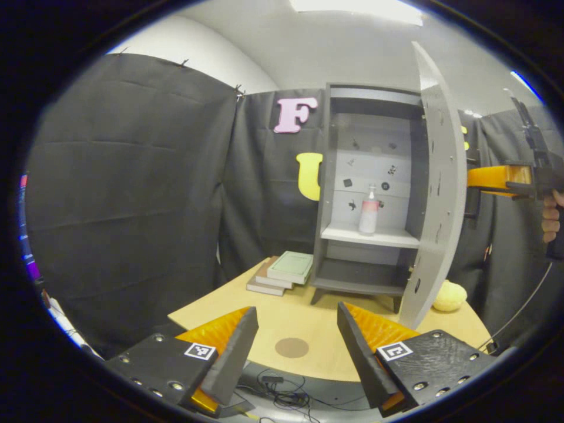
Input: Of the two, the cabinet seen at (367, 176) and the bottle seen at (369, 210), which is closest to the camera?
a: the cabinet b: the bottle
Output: b
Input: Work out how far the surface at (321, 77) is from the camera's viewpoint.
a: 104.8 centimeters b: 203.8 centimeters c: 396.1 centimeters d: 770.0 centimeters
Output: b
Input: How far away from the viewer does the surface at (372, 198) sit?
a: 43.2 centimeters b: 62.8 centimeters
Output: b
